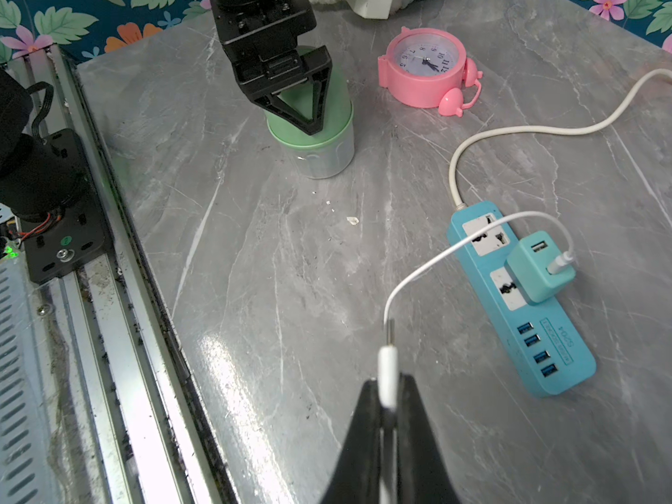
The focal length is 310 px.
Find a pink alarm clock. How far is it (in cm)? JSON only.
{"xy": [426, 66], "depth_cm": 41.4}
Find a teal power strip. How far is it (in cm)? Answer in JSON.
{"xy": [544, 345], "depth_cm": 24.7}
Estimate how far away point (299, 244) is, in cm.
33.2
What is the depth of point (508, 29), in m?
0.50
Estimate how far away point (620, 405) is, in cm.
25.3
